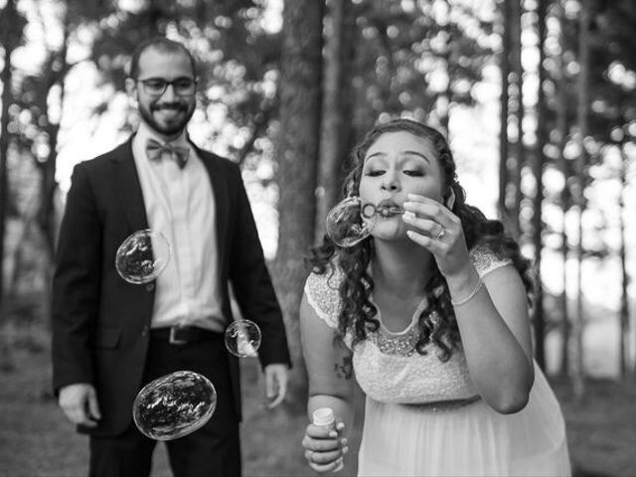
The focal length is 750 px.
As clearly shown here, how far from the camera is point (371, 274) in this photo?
2.77 m

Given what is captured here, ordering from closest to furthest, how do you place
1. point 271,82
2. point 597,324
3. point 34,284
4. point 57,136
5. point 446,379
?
point 446,379
point 57,136
point 271,82
point 34,284
point 597,324

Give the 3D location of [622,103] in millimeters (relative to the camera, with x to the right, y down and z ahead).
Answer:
(7279, -3218, 17984)

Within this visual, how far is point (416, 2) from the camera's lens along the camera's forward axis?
16031 mm

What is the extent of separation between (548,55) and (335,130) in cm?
975

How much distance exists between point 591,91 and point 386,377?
16901 millimetres

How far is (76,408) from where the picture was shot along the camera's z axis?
3.14 meters

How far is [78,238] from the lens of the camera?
10.7 ft

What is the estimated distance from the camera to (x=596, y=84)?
17922 mm

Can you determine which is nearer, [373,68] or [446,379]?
[446,379]

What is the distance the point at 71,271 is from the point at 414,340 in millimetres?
1555

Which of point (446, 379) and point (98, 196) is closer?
point (446, 379)

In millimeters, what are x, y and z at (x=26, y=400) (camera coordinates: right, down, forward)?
(-3846, 2142, 9922)

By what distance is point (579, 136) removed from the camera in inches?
536

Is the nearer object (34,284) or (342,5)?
(342,5)

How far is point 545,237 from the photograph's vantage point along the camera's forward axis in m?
22.3

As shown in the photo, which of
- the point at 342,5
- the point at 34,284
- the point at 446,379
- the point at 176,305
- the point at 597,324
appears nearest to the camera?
the point at 446,379

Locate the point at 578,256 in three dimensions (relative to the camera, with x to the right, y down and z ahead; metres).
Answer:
(4.78, 0.34, 13.80)

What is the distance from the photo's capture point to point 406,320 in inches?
104

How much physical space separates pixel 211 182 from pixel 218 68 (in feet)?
48.5

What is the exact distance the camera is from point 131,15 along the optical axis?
1344cm

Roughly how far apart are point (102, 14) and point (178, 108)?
11293 mm

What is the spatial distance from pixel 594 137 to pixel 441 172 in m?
18.0
